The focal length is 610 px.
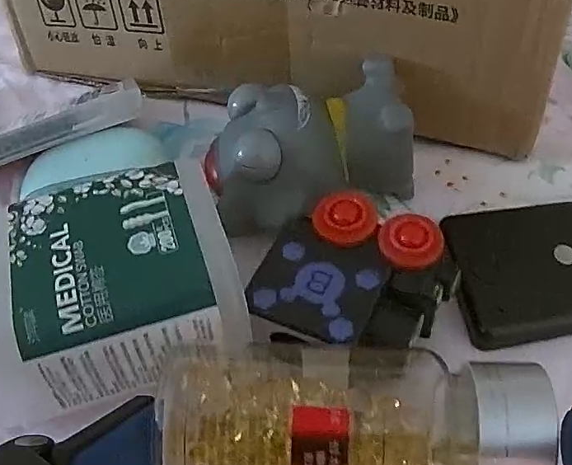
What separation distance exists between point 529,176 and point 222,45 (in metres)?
0.131

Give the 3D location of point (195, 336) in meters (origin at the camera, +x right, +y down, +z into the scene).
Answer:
(-0.024, 0.027, 0.159)

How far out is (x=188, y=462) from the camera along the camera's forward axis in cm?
12.6

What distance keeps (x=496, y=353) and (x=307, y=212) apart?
0.076m

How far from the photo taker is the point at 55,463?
9.3cm

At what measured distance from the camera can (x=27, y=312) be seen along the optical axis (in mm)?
151

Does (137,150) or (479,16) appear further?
(137,150)

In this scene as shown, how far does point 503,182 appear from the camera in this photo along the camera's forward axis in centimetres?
22.5

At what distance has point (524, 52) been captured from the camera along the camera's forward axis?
0.190 metres

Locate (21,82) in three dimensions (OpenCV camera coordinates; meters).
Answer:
(-0.139, -0.078, 0.293)

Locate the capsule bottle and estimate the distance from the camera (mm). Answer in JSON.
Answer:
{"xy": [352, 440], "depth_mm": 125}

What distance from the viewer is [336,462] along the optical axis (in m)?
0.124

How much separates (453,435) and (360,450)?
0.021 meters

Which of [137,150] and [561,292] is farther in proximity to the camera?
[137,150]

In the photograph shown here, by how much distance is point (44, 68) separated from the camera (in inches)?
11.32

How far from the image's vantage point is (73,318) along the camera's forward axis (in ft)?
0.495

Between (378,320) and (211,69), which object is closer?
(378,320)

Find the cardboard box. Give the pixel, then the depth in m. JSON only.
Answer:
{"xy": [296, 2], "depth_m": 0.210}

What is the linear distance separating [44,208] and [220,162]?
2.39 inches
